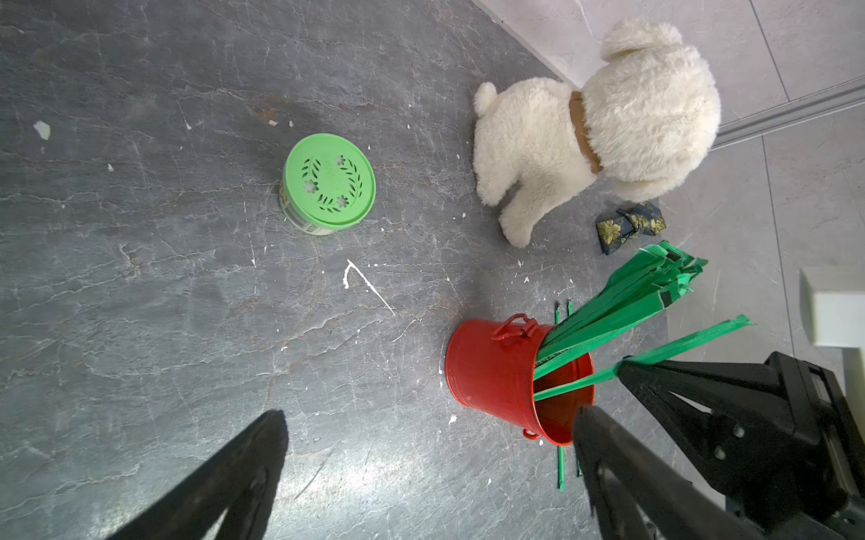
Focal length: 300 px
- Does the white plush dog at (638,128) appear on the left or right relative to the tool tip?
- Right, as far as I can tell.
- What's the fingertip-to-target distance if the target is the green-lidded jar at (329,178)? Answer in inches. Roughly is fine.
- 7 in from the fingertips.
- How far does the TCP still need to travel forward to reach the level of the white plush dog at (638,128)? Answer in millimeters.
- 230 mm.
